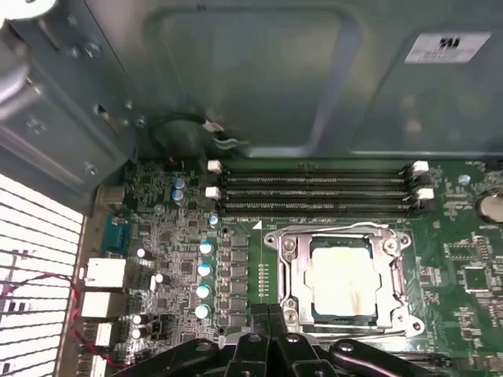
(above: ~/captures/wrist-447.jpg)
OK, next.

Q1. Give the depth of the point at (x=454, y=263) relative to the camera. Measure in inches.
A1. Approximately 8 inches.

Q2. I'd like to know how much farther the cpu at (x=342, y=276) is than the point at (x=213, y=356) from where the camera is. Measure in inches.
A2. Approximately 4 inches.

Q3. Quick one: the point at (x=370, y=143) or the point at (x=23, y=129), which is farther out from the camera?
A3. The point at (x=370, y=143).

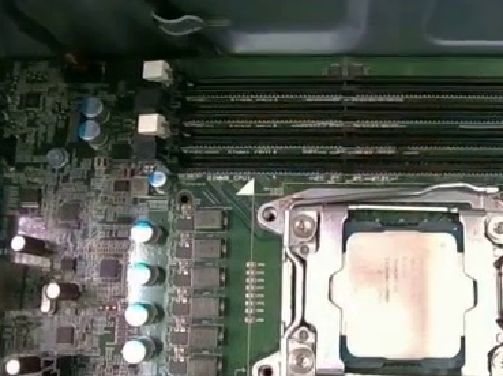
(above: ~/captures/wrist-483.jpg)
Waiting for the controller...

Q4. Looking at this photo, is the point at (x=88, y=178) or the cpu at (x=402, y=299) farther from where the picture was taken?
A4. The point at (x=88, y=178).

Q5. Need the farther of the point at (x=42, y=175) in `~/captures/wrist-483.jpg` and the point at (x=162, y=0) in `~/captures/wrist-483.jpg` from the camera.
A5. The point at (x=42, y=175) in `~/captures/wrist-483.jpg`.

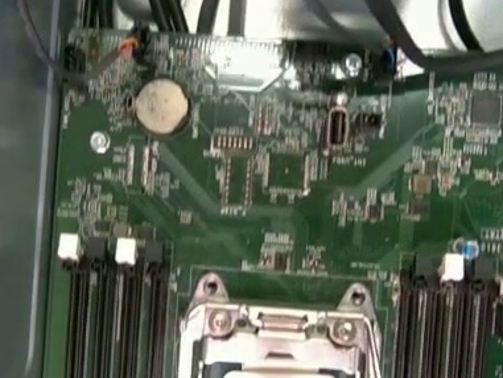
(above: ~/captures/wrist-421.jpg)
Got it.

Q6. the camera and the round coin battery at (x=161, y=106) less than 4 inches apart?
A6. No.

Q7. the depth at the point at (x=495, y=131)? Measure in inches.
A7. Approximately 8 inches.

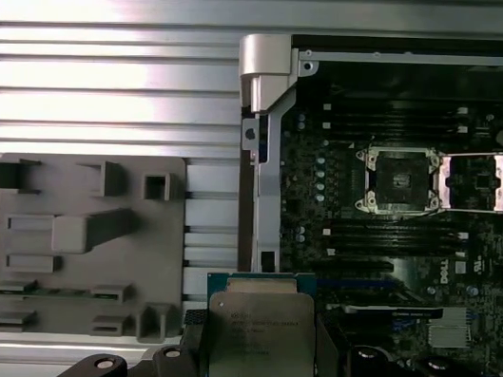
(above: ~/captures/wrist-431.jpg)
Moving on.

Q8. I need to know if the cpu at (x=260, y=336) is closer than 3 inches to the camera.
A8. No.

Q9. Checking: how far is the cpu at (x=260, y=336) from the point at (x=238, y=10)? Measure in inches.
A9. Approximately 16 inches.

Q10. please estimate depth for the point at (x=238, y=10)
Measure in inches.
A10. Approximately 17 inches.

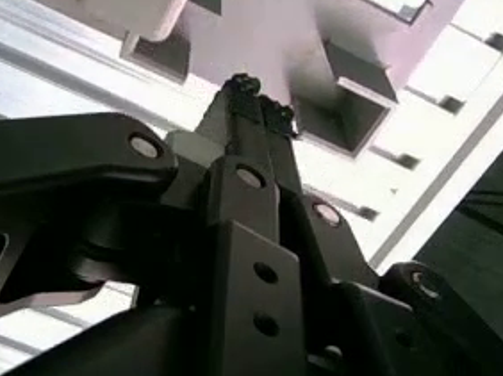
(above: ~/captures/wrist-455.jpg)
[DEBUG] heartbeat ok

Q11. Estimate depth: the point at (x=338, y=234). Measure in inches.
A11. Approximately 5 inches.

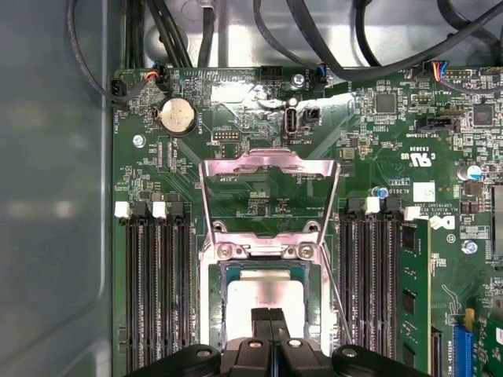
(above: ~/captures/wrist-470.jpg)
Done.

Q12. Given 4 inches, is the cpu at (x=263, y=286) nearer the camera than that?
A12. No.

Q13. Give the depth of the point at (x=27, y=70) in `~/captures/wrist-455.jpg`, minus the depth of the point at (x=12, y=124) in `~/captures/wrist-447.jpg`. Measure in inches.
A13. 10 inches.

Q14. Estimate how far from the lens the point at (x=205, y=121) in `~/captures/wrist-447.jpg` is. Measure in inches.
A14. Approximately 8 inches.

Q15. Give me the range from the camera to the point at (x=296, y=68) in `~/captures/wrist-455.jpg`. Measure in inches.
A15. Approximately 14 inches.

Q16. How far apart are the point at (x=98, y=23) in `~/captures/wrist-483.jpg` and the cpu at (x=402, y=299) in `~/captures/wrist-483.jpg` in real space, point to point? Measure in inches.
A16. Approximately 6 inches.

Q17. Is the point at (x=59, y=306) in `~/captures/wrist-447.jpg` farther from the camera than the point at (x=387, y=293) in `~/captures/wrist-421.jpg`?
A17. No.

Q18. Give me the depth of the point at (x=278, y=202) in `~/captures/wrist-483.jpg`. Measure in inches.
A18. Approximately 8 inches.

